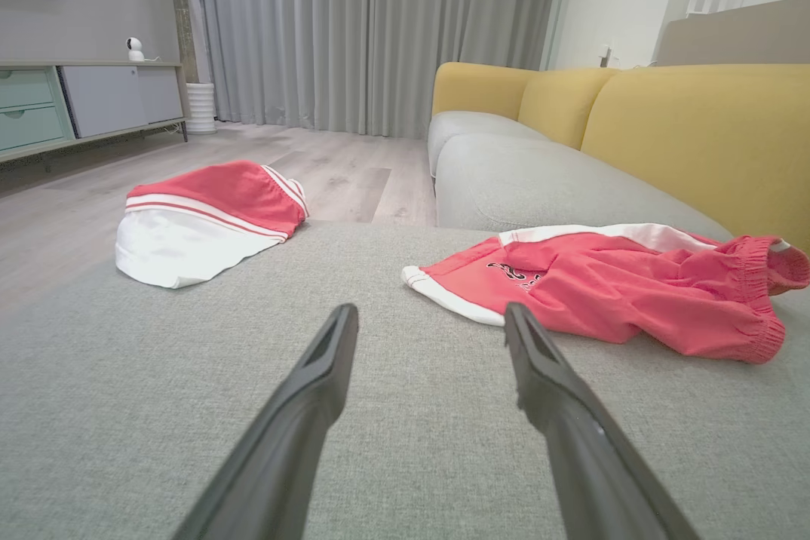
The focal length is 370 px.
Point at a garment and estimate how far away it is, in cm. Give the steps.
Pixel: (615, 280)
Endpoints: (441, 260), (769, 300)
Size in the image = sqrt((769 - 441)^2 + (300 - 260)^2) = 330 px
True size: about 27.0 cm
Distance = focal length * true size / size in the image = 370 * 27.0 / 330 = 30.3 cm
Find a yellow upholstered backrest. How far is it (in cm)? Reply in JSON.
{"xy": [772, 142], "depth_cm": 70.3}
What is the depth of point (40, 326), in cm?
26.2
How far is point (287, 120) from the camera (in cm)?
354.8
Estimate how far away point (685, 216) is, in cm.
73.9
